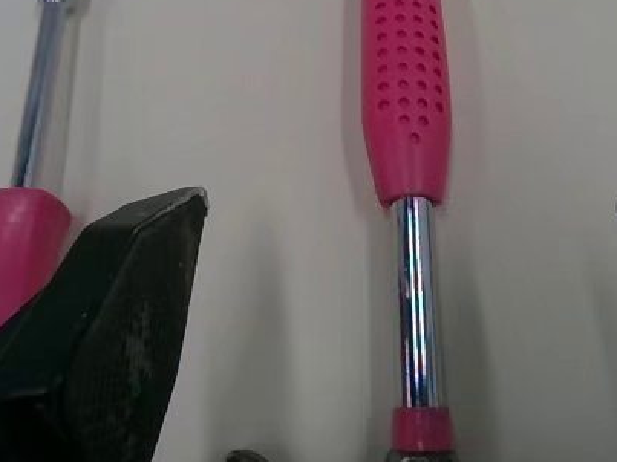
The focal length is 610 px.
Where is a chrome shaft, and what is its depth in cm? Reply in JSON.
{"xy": [421, 378], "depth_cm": 12.2}
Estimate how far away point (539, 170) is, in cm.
14.9
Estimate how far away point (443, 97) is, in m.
0.14
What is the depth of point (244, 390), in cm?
12.6
